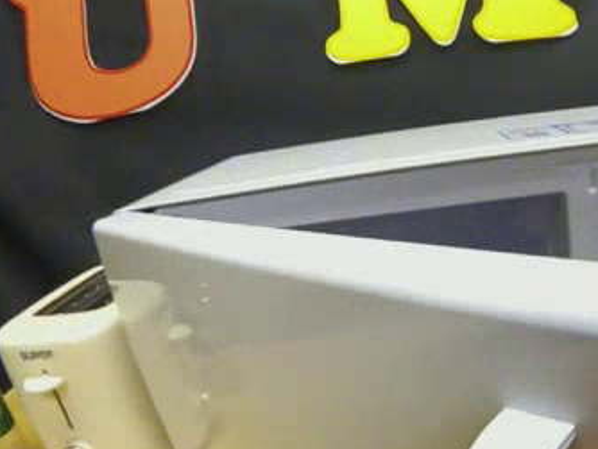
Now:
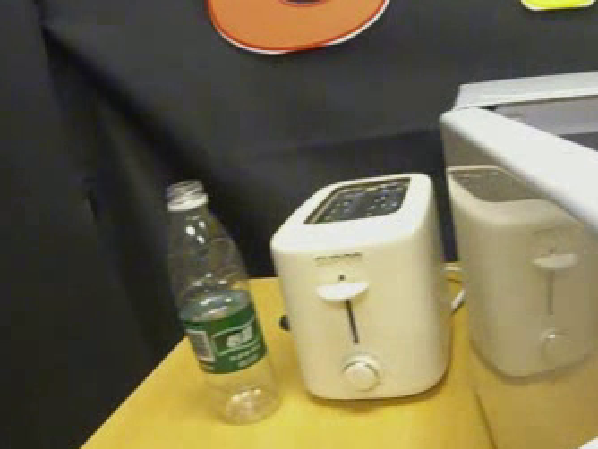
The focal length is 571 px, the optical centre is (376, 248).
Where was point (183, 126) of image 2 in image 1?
[8, 195]
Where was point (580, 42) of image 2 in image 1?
[391, 94]
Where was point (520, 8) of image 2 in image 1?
[326, 61]
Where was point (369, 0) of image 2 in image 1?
[173, 64]
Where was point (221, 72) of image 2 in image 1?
[40, 141]
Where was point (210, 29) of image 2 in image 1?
[31, 98]
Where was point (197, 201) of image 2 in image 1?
out of view
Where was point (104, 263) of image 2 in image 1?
out of view
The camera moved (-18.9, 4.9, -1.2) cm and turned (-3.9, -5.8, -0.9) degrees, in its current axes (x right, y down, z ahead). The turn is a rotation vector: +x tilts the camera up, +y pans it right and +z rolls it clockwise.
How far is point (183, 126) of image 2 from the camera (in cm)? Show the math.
In image 1: (8, 195)
Lens distortion: too large to triangulate
Depth ≈ 75.8 cm
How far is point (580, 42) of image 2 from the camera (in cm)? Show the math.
In image 1: (391, 94)
Lens distortion: too large to triangulate
Depth ≈ 72.1 cm
